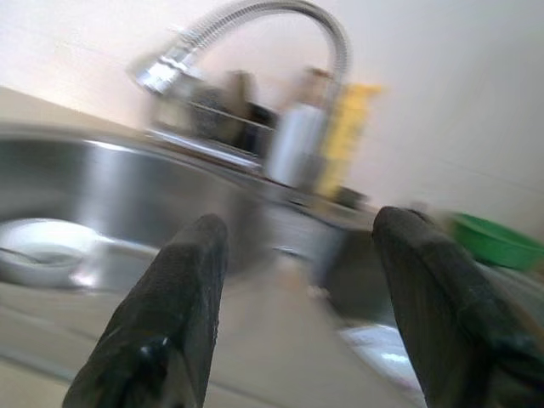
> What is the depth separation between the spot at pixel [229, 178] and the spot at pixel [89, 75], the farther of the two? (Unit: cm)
8.6
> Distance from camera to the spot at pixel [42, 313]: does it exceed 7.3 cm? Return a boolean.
True
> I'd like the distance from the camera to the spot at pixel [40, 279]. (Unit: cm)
41.5
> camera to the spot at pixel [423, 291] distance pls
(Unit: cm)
7.0
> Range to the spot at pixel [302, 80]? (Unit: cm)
58.3
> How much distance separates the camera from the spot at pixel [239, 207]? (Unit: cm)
50.4
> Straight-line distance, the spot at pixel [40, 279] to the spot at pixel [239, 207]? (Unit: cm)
26.2
